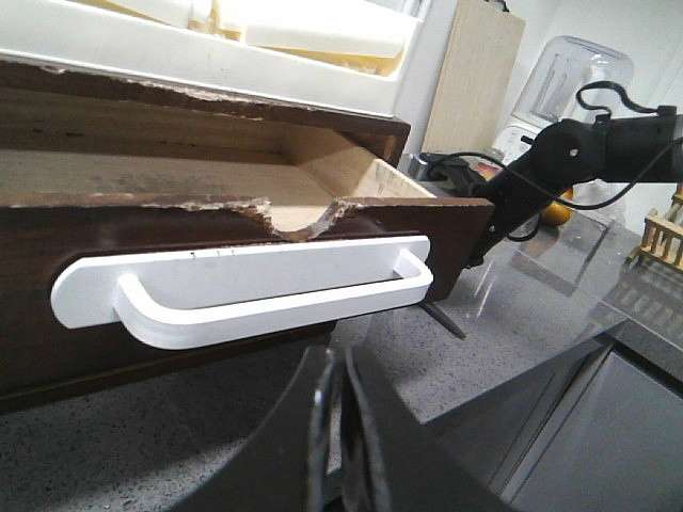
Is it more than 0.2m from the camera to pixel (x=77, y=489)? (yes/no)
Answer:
yes
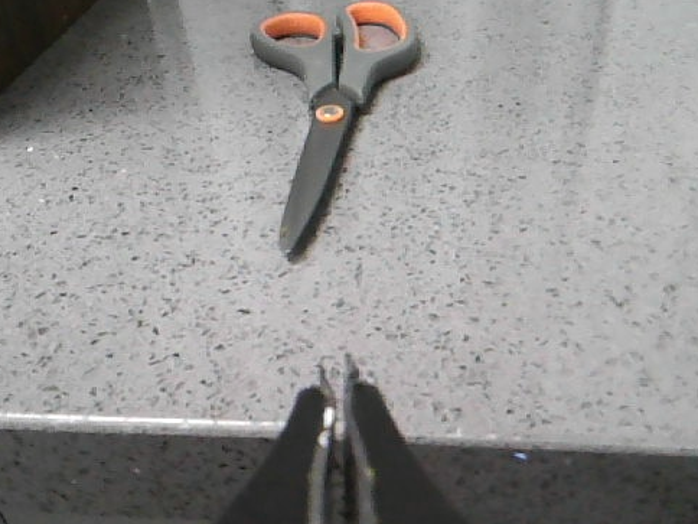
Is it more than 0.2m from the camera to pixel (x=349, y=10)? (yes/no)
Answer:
yes
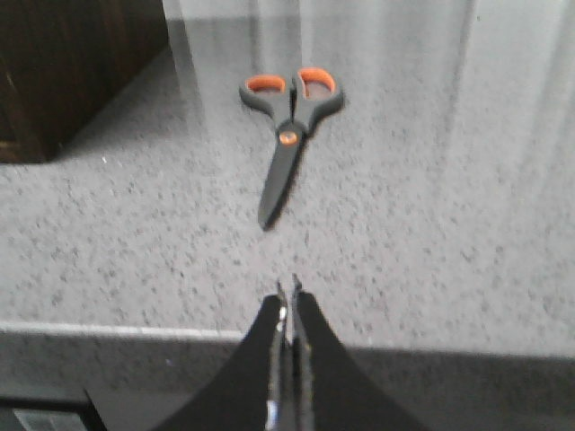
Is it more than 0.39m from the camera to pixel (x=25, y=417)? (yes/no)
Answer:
no
